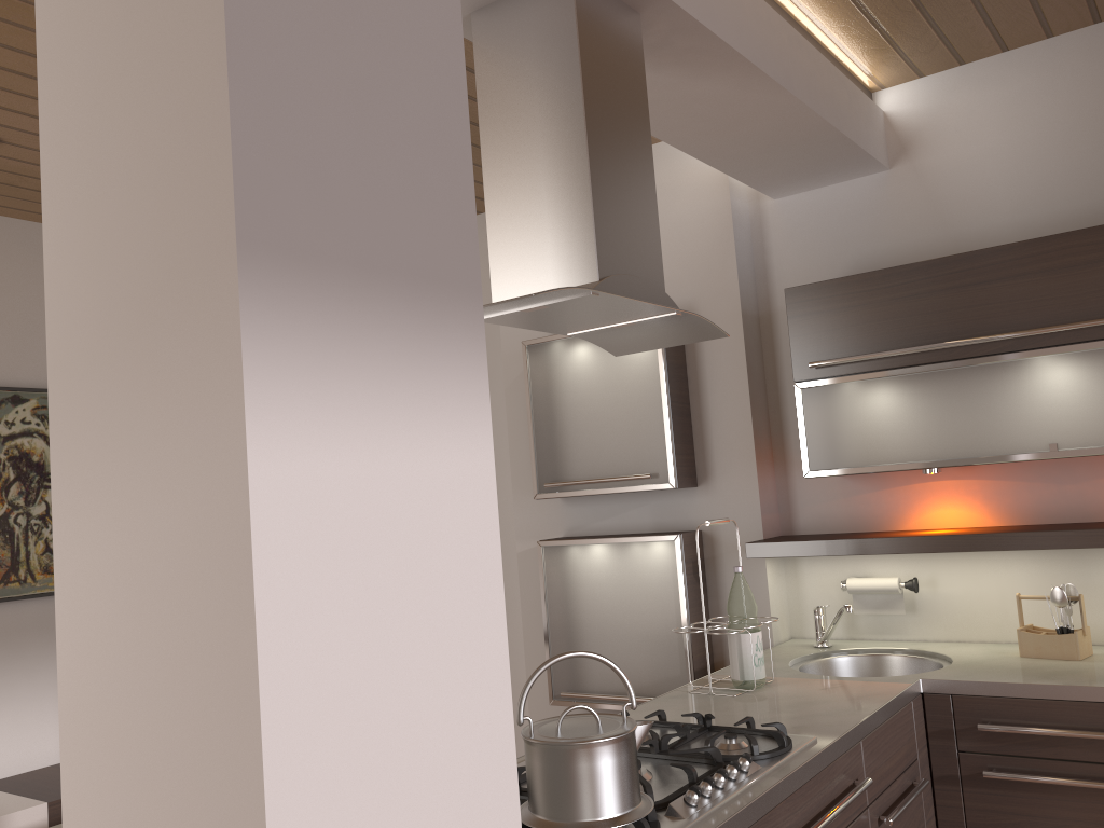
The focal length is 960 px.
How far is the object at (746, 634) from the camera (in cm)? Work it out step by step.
Edges: (738, 565), (750, 688)
Physical size: about 33.0 cm
Size in pixels = sqrt((750 - 738)^2 + (688 - 565)^2) = 124 px
Depth = focal length * physical size / size in pixels = 960 * 33.0 / 124 = 255.5 cm
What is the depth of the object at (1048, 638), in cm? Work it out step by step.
Edges: (1016, 631), (1090, 631)
Physical size: about 20.4 cm
Size in pixels = 1090 - 1016 = 74 px
Depth = focal length * physical size / size in pixels = 960 * 20.4 / 74 = 264.6 cm
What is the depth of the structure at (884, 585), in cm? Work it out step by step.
Edges: (840, 585), (918, 585)
Physical size: about 25.2 cm
Size in pixels = 918 - 840 = 78 px
Depth = focal length * physical size / size in pixels = 960 * 25.2 / 78 = 310.2 cm
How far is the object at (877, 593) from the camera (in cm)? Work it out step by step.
Edges: (842, 587), (903, 587)
Physical size: about 19.4 cm
Size in pixels = 903 - 842 = 61 px
Depth = focal length * physical size / size in pixels = 960 * 19.4 / 61 = 305.3 cm
